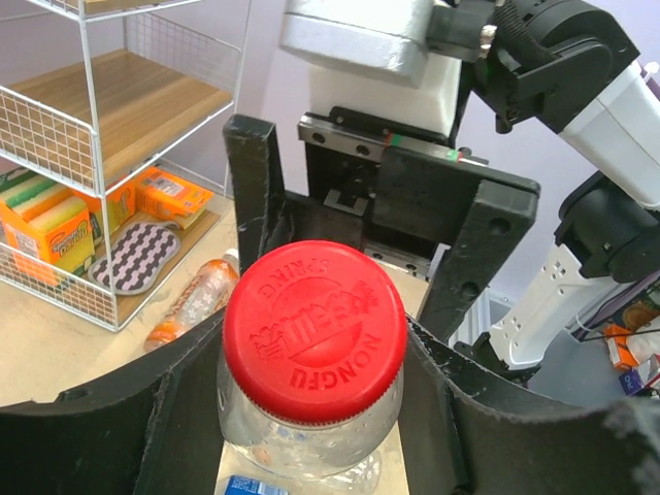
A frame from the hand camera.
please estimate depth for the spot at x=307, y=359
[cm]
9.1 cm.

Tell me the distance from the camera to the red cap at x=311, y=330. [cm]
9.5 cm.

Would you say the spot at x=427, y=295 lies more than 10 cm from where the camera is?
Yes.

